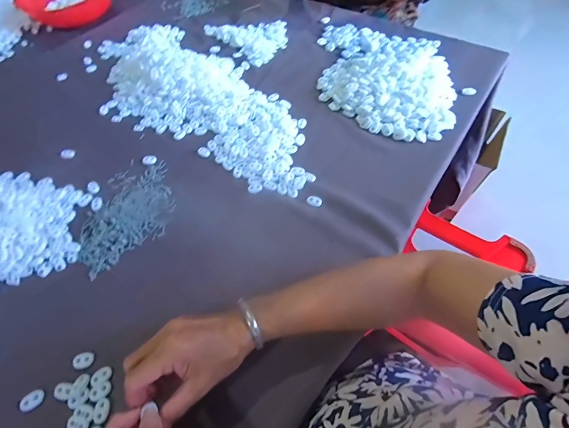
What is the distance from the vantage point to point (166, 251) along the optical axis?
565mm

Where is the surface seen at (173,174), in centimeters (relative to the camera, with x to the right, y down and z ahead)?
(-18.5, -6.7, 51.5)

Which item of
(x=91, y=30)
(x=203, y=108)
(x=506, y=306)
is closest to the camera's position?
(x=506, y=306)

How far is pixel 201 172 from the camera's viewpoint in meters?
0.52

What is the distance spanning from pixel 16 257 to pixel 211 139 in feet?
1.10

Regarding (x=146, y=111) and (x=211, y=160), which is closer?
(x=211, y=160)

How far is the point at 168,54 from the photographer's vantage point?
0.64 meters

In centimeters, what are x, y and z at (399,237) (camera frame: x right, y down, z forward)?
(16.2, 3.3, 43.2)

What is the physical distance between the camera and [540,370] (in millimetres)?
208

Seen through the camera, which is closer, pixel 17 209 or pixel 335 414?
pixel 335 414

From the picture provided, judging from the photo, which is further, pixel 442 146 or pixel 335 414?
pixel 442 146

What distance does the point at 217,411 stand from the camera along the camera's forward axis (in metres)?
0.34

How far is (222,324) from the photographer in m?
0.31

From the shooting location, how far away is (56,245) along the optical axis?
1.474 feet

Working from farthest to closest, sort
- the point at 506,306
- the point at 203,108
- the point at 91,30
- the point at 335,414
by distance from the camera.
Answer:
1. the point at 91,30
2. the point at 203,108
3. the point at 335,414
4. the point at 506,306

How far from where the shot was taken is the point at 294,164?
51.0cm

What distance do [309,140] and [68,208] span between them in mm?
405

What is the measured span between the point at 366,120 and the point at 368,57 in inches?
6.46

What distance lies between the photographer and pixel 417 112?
1.783ft

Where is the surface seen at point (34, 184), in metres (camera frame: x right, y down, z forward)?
(-0.422, -0.050, 0.520)

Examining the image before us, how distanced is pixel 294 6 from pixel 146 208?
2.270 ft

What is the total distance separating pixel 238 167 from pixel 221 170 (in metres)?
0.03

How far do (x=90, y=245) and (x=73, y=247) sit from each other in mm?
26
